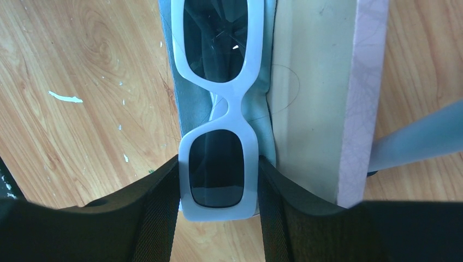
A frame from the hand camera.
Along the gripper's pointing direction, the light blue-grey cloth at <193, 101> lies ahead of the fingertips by 2.0 cm.
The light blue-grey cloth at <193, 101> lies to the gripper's left.
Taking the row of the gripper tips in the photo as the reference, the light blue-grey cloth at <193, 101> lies above it.
